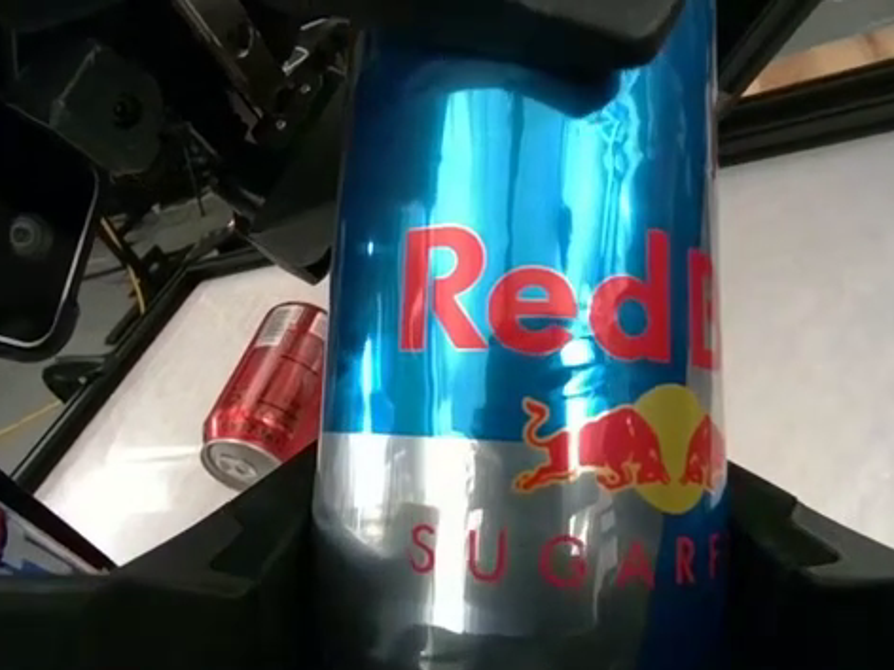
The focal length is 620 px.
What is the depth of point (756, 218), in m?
0.399
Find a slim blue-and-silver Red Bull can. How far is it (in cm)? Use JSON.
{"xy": [523, 500], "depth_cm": 6.3}
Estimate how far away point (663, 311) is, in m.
0.068
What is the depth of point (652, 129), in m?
0.070
